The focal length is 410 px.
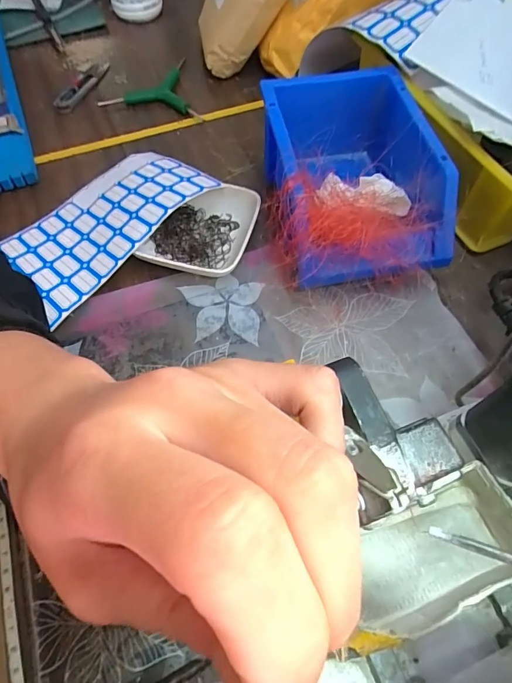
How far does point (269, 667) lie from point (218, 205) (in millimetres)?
362

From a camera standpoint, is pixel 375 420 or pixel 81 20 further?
pixel 81 20

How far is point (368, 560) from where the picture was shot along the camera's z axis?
0.732 ft

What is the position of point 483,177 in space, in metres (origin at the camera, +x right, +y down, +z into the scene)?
(0.172, -0.124, 0.312)

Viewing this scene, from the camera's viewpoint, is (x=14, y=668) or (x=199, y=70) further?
(x=199, y=70)

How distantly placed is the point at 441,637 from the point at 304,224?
251 millimetres

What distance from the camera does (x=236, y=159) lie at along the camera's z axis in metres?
0.419

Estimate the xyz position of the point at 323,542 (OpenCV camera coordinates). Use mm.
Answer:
(12, 36, 74)

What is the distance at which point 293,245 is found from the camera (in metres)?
0.285

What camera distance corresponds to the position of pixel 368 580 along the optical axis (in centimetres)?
21.9

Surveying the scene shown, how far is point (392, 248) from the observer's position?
30.9 centimetres

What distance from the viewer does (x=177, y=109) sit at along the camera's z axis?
46.5 cm

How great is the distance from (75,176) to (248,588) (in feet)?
1.455

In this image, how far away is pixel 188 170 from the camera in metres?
0.380

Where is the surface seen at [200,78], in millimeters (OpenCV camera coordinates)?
(-67, -317, 496)

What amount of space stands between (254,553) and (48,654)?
23.9 centimetres

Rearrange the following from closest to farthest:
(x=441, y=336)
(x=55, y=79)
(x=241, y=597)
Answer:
(x=241, y=597)
(x=441, y=336)
(x=55, y=79)

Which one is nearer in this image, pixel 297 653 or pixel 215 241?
pixel 297 653

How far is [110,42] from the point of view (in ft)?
1.766

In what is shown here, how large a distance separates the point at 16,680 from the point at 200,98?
1.744 ft

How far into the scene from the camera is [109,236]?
1.140ft

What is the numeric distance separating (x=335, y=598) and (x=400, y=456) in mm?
81

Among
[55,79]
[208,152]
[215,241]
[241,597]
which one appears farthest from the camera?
[55,79]
